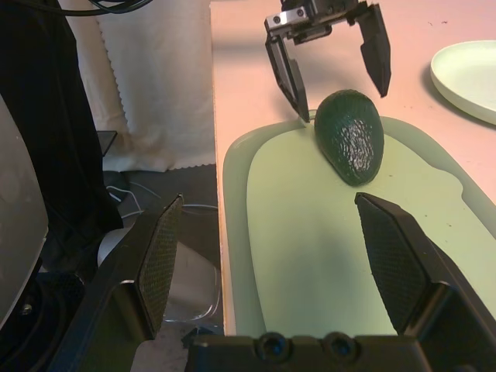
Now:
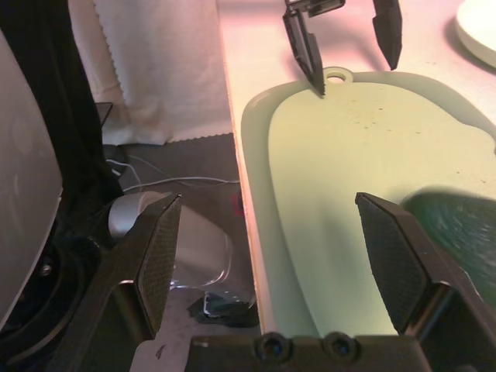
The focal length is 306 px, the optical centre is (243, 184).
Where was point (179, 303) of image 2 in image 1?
[173, 333]
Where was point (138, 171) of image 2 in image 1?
[138, 198]
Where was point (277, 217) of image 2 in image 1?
[249, 259]
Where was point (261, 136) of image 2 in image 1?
[241, 177]
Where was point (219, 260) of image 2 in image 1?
[208, 293]
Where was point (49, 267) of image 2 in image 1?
[29, 307]
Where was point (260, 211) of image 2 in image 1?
[234, 253]
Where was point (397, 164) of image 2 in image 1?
hidden
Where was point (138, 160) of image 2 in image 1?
[139, 186]
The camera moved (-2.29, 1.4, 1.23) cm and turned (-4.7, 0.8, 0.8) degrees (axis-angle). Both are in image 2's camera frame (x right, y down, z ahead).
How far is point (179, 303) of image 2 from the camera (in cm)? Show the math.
Same point in image 1: (173, 333)
Lens distortion: small
With the camera's turn undone = (173, 333) rotated by (4.7, -0.8, -0.8) degrees = (173, 304)
Disparity in x = 173 - 179 = -6 px, too small to triangulate
Estimated depth ≈ 92.2 cm
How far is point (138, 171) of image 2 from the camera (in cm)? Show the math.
Same point in image 1: (138, 198)
Lens distortion: small
With the camera's turn undone = (138, 198) rotated by (4.7, -0.8, -0.8) degrees = (133, 174)
Disparity in x = 133 - 138 = -5 px, too small to triangulate
Estimated depth ≈ 129.2 cm
